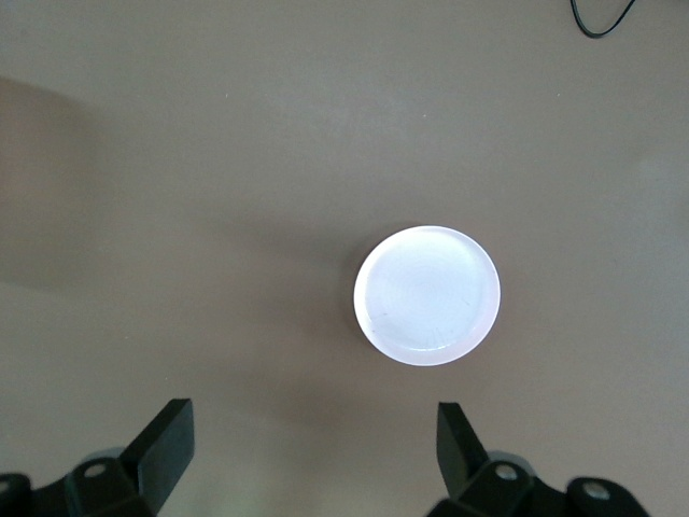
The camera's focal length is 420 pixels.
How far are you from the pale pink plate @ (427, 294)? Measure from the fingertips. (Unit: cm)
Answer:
39.7
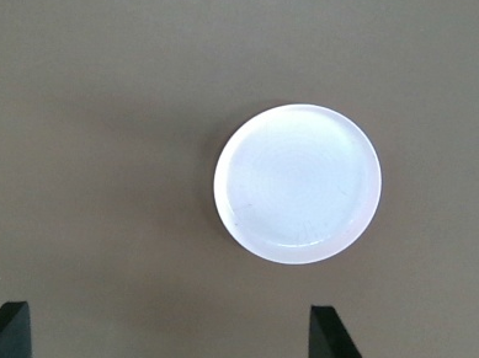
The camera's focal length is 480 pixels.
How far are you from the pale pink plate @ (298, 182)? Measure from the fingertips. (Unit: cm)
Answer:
39.7
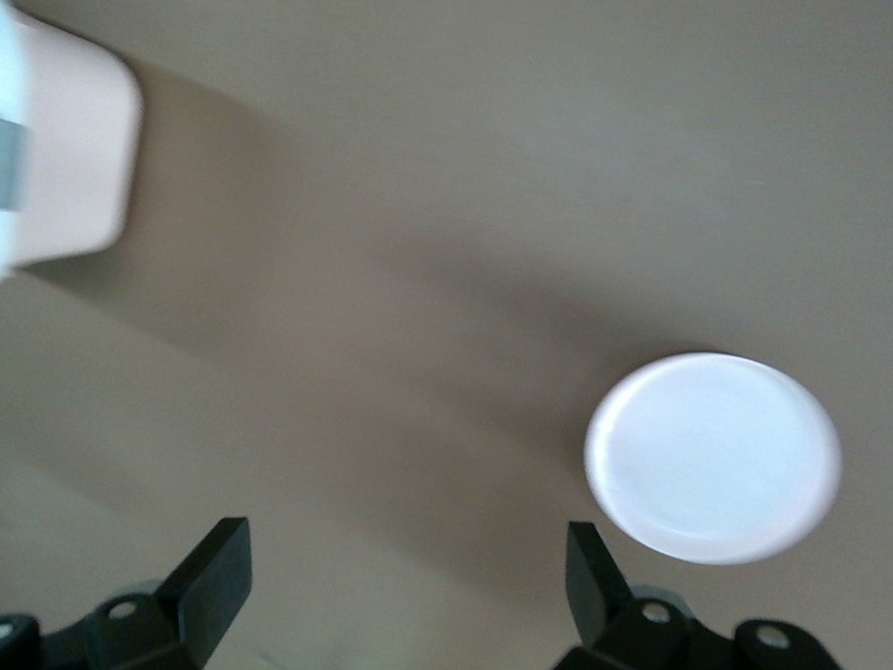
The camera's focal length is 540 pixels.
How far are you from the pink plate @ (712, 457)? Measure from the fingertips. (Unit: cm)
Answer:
37.4
